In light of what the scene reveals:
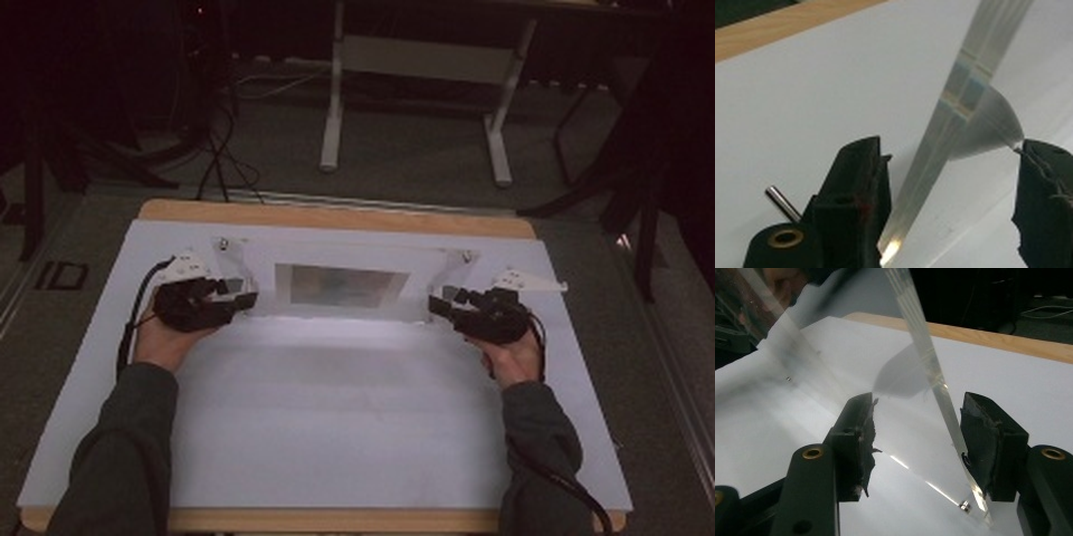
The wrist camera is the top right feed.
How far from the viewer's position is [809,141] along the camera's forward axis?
0.793 feet

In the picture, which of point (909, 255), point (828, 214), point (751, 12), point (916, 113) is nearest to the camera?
point (828, 214)

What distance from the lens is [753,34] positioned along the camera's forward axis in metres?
0.36

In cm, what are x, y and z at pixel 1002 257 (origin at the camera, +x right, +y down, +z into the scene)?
(5.2, 6.0, 19.0)

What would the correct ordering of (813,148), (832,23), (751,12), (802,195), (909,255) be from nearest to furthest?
1. (909,255)
2. (802,195)
3. (813,148)
4. (832,23)
5. (751,12)

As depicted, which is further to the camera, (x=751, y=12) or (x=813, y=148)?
(x=751, y=12)

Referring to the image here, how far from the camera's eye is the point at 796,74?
292 mm

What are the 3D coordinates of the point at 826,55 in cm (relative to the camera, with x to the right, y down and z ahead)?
(-5.0, -5.8, 31.1)

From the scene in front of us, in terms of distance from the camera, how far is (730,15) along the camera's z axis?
165.9 centimetres

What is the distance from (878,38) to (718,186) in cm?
17.8

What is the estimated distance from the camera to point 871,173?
0.09m

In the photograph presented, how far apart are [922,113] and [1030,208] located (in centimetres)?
17.9

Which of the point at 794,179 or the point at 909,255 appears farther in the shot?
the point at 794,179

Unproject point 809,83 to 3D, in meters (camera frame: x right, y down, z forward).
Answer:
(-0.057, -0.034, 0.284)

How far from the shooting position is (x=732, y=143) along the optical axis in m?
0.24

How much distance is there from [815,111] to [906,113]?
0.192 feet

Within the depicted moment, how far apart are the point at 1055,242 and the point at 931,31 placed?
291 mm

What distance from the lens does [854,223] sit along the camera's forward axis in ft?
0.24

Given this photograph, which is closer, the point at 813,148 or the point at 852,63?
the point at 813,148

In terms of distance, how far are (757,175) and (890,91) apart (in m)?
0.11

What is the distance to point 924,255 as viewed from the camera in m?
0.19

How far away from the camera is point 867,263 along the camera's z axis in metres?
0.08

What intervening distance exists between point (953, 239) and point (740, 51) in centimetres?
24.5
